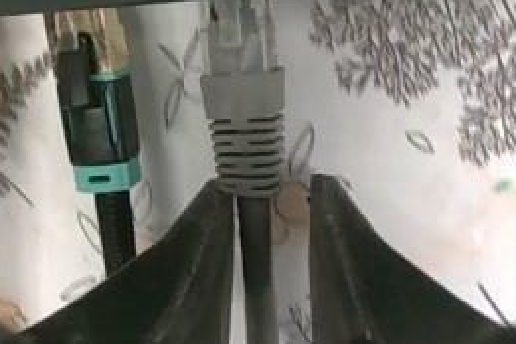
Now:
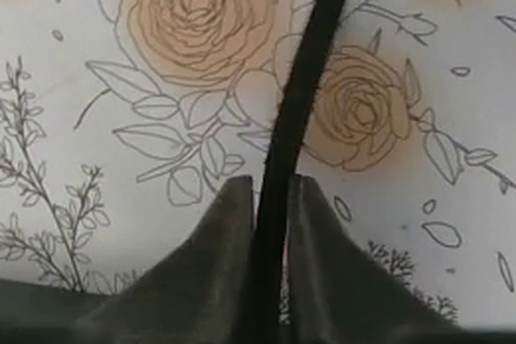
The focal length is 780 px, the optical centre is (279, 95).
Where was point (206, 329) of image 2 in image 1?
on the gripper
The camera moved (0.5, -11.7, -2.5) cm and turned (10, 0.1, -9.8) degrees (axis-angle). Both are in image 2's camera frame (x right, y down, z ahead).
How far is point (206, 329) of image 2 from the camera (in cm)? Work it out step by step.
In image 1: it moves with the camera, so can't triangulate
Depth by eye ≈ 7.7 cm
